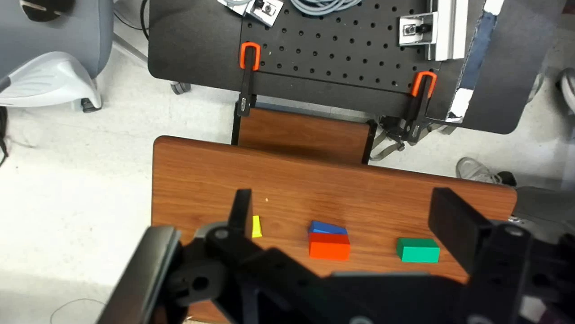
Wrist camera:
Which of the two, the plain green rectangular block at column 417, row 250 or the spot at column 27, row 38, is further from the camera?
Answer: the spot at column 27, row 38
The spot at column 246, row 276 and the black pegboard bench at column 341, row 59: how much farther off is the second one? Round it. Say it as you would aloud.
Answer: forty centimetres
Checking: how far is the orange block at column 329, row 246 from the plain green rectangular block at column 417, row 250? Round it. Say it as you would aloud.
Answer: fifteen centimetres
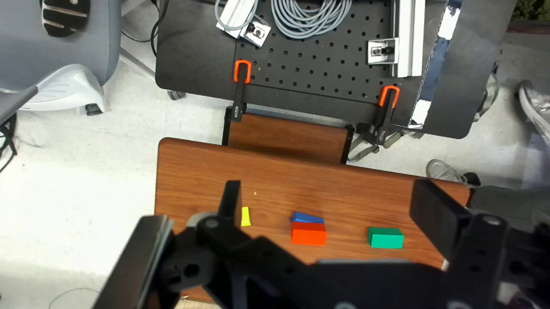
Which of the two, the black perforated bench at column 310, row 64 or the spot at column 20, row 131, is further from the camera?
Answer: the spot at column 20, row 131
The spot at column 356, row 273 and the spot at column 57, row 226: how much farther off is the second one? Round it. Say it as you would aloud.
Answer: one hundred forty-two centimetres
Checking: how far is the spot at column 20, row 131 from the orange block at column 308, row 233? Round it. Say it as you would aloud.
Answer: one hundred forty-four centimetres
